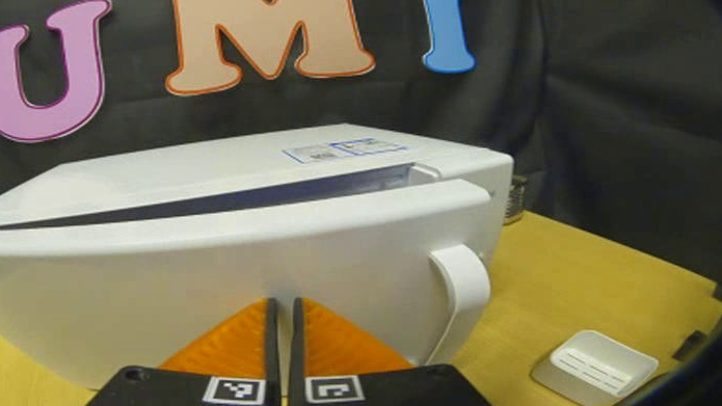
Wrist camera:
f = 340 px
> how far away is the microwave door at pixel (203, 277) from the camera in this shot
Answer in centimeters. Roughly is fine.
13 centimeters
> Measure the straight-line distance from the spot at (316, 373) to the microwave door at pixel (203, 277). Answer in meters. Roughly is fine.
0.07 meters
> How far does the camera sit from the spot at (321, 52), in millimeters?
503 millimeters
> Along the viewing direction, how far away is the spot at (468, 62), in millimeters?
658 millimeters
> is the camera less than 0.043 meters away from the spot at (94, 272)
no
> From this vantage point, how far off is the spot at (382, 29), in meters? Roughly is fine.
0.54 meters
